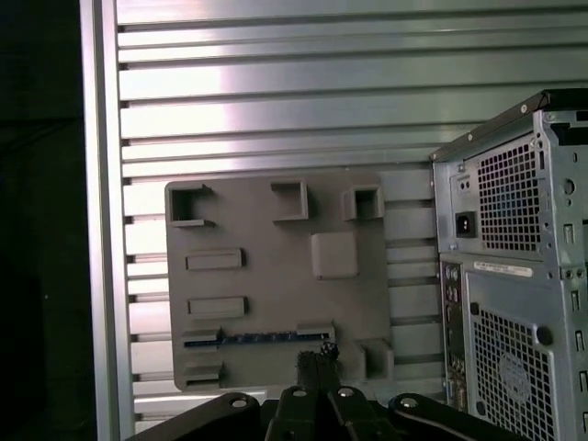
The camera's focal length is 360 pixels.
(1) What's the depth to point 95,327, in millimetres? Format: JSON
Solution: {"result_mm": 363}
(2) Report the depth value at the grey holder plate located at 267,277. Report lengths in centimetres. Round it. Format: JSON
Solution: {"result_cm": 36}
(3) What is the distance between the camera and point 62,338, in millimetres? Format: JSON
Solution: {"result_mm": 1123}
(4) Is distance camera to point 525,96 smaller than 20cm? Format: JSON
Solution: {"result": false}
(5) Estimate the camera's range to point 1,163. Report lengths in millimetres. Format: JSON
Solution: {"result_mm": 1129}
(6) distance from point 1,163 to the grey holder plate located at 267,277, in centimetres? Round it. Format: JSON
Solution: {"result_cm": 120}
